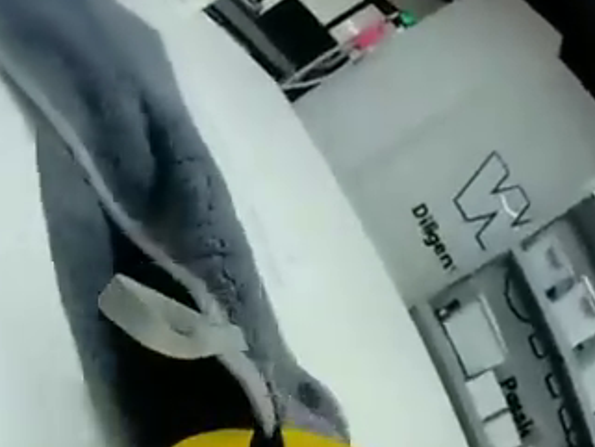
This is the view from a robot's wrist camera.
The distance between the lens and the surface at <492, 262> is 232 centimeters.
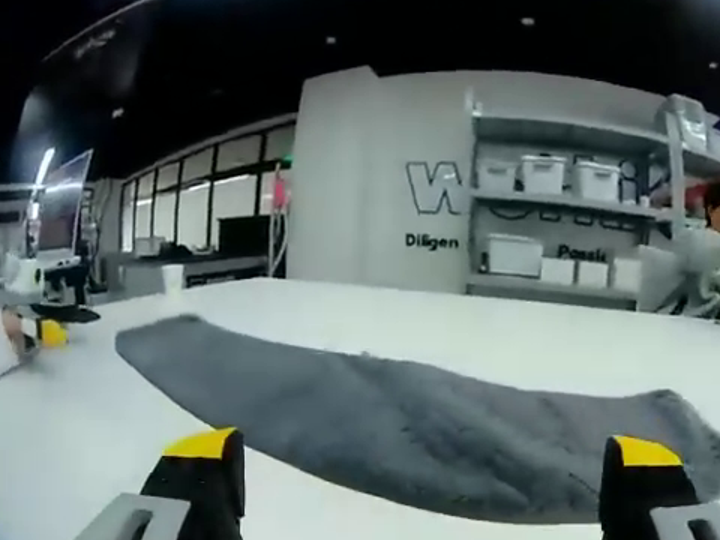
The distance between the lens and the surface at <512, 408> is 25 centimeters.
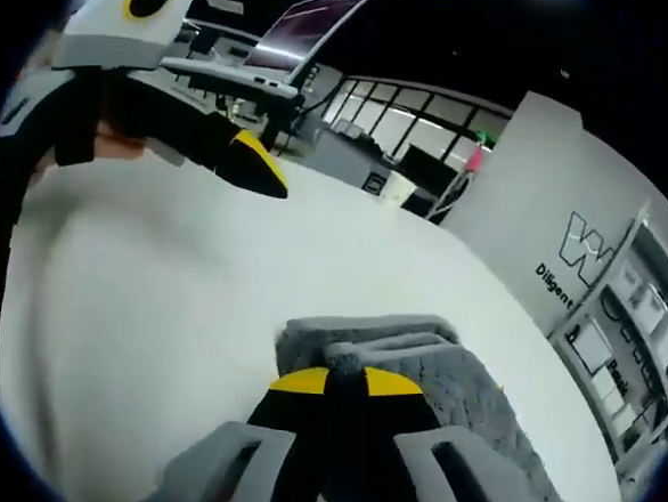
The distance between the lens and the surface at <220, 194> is 23 centimeters.
